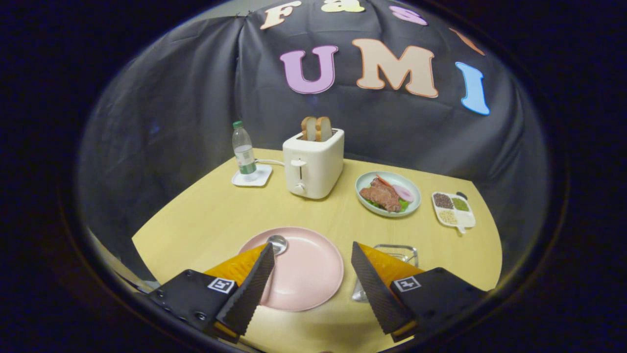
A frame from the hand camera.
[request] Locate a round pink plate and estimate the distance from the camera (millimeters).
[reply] <303, 269>, 256 millimeters
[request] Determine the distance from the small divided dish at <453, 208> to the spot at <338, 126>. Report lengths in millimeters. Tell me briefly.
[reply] About 579 millimeters.
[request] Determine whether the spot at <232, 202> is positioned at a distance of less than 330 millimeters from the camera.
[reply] No.
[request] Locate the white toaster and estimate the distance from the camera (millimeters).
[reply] <313, 164>, 369 millimeters
